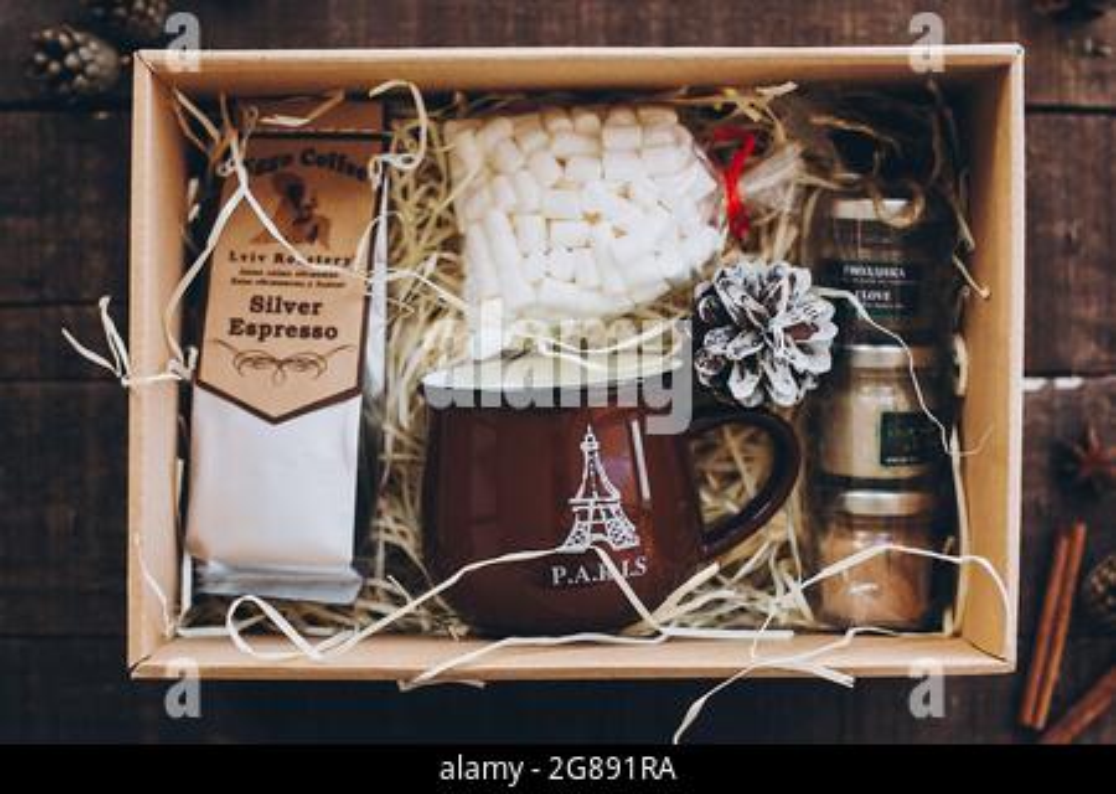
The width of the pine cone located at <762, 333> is 48 millimeters.
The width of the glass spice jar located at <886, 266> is 47 millimeters.
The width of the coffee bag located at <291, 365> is 63 millimeters.
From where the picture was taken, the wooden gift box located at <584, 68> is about 634 millimeters away.
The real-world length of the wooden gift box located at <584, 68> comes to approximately 295 millimeters.
